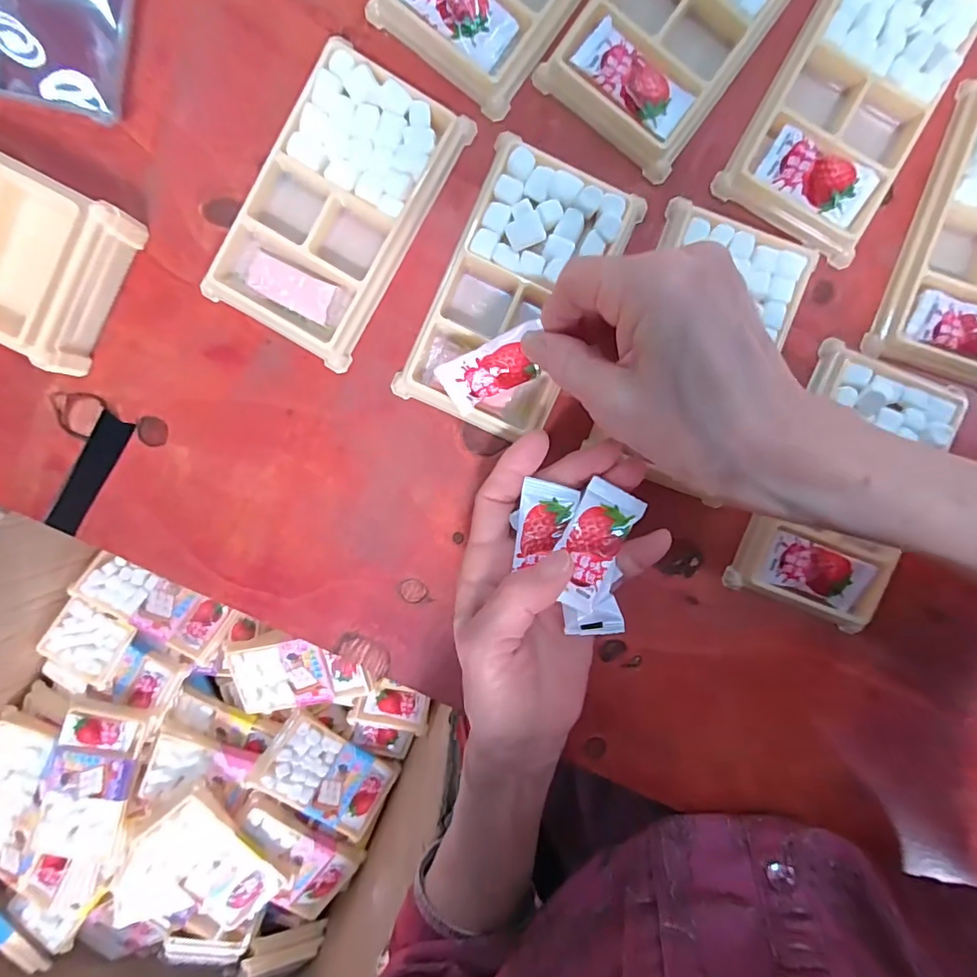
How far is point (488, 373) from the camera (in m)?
0.226
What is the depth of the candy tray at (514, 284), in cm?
24.1
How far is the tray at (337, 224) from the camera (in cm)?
23.7
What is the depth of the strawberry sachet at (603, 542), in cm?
21.5
